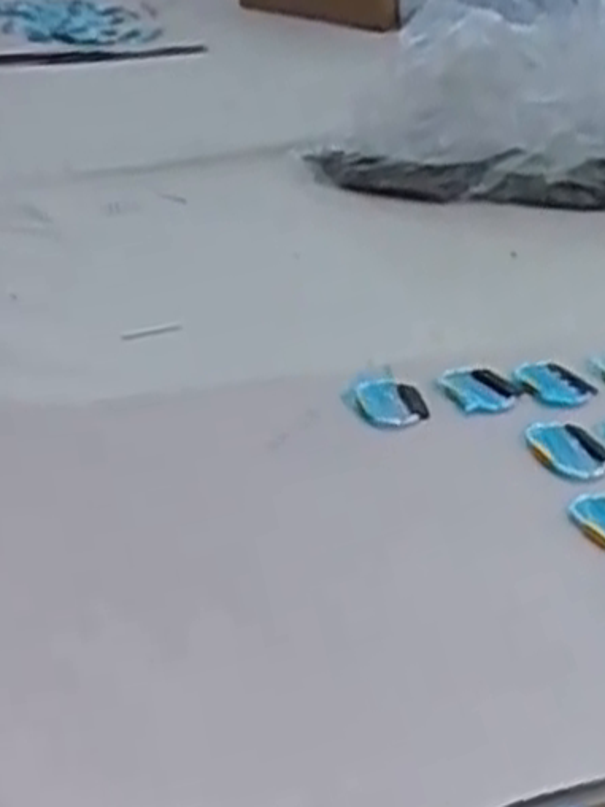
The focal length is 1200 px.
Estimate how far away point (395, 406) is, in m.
0.695
